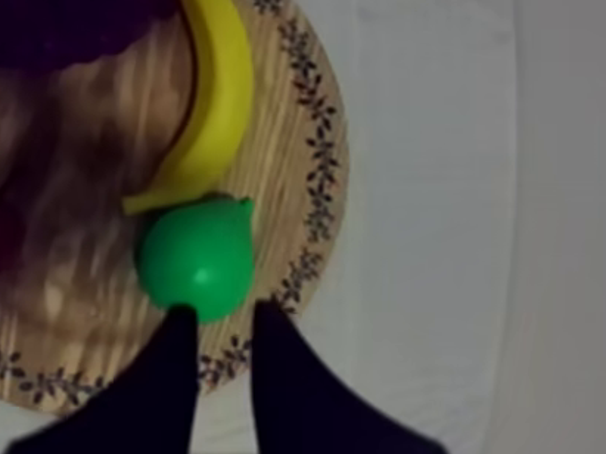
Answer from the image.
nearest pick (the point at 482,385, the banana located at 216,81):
The banana located at 216,81
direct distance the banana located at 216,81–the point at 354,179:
5 in
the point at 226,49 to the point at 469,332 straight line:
13 in
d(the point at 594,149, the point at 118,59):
16 in
